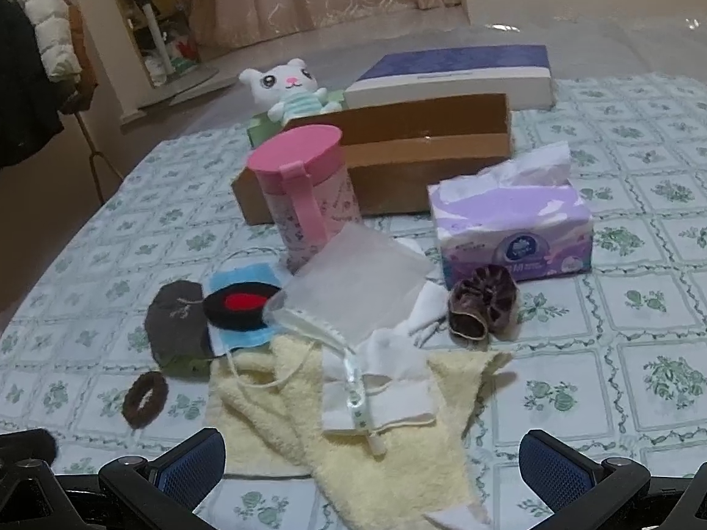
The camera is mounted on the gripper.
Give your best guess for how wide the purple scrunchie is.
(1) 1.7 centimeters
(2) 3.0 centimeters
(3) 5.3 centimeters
3
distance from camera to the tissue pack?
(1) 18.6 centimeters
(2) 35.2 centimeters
2
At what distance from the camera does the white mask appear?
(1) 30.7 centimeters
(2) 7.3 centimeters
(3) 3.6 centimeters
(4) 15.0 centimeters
1
